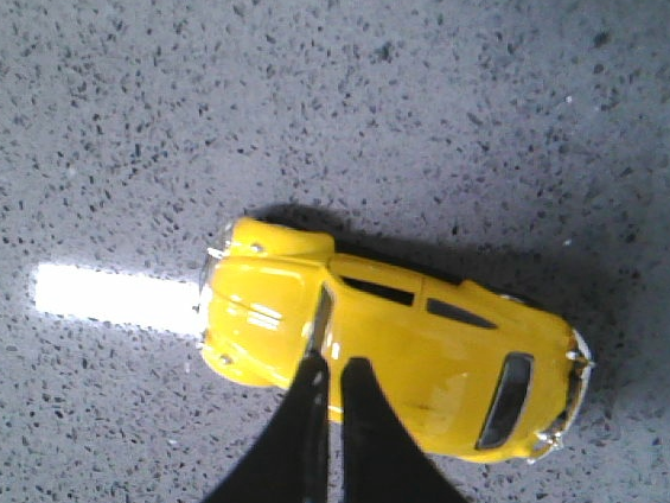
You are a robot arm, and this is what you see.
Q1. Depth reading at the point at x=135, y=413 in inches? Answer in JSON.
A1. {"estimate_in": 7.8}

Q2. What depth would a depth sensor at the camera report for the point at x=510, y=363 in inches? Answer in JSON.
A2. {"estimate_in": 5.8}

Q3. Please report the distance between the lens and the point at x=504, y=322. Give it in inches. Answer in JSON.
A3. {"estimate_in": 5.9}

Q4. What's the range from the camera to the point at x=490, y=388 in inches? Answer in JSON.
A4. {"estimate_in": 5.8}

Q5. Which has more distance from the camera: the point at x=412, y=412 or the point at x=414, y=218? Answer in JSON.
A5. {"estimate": "point at x=414, y=218"}

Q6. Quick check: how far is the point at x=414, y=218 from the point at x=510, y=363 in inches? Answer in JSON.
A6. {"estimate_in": 2.1}

